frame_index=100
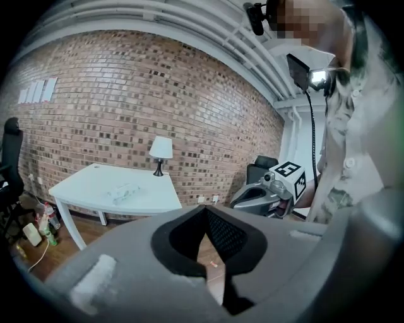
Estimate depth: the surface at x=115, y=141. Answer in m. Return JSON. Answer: {"value_m": 0.693}
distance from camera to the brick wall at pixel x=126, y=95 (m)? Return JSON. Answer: {"value_m": 0.642}
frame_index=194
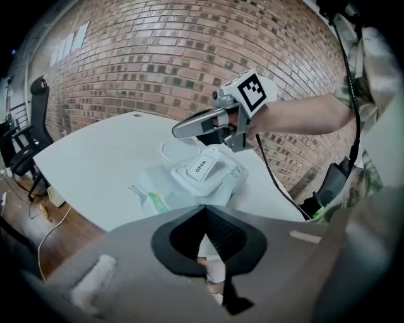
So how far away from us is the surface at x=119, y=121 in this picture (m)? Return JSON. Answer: {"value_m": 0.333}
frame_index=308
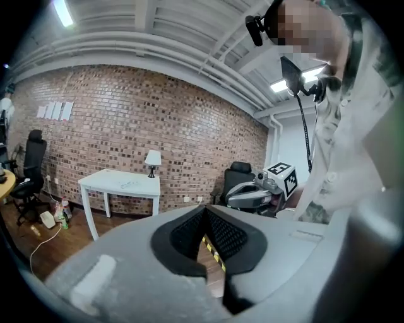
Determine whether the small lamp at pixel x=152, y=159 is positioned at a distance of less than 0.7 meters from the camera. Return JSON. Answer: {"value": false}
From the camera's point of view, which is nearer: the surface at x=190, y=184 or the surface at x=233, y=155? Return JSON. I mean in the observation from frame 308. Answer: {"value": "surface at x=190, y=184"}
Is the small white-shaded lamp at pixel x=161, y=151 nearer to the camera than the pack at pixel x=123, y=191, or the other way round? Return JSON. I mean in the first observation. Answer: {"value": "pack"}
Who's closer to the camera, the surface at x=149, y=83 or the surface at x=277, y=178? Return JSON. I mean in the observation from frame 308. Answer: {"value": "surface at x=277, y=178"}
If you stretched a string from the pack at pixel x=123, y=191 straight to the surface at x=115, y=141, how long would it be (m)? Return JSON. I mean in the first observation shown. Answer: {"value_m": 0.624}
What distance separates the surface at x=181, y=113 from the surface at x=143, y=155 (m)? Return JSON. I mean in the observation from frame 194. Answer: {"value_m": 0.418}
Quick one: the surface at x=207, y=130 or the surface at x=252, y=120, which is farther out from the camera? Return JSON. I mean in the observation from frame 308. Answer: {"value": "surface at x=252, y=120"}
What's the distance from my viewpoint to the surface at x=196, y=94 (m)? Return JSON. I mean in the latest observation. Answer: {"value_m": 1.441}
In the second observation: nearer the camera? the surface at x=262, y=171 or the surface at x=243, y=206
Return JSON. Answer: {"value": "surface at x=243, y=206"}
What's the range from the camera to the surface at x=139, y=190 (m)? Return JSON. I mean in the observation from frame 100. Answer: {"value_m": 0.530}
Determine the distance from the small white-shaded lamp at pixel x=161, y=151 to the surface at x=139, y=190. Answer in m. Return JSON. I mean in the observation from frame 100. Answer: {"value_m": 0.358}
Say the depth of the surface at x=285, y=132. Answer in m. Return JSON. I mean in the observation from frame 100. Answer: {"value_m": 2.114}
